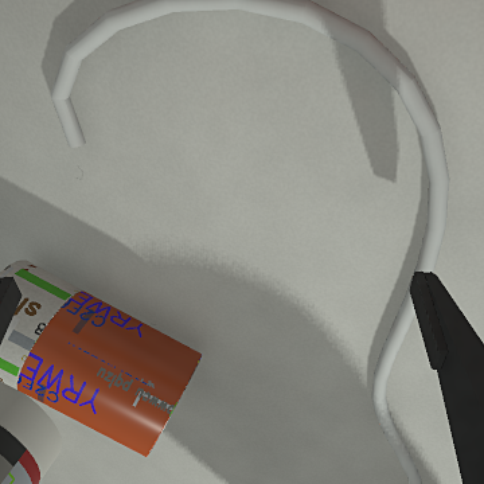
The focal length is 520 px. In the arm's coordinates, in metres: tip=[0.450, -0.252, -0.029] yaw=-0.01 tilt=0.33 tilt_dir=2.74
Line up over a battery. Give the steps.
Battery: at (92, 359)
Spot straight below the gripper: (255, 216)
Error right in the image ≈ -0.039 m
Error up in the image ≈ -0.037 m
Image right, in the arm's axes = (cos(yaw), sin(yaw)) = (cos(-0.01), sin(-0.01)) = (1.000, -0.010)
Image up, in the arm's axes = (-sin(yaw), cos(yaw)) = (0.010, 1.000)
Move = error right × image right + error up × image up = -0.039 × (1.000, -0.010) + (-0.037) × (0.010, 1.000) = (-0.039, -0.037) m
Goal = tip + move = (0.450, -0.252) + (-0.039, -0.037) = (0.411, -0.289) m
Distance to move = √((-0.039)² + (-0.037)²) = 0.054 m
Lined up before the move (within 0.02 m)? 0.054 ≥ 0.02, so no
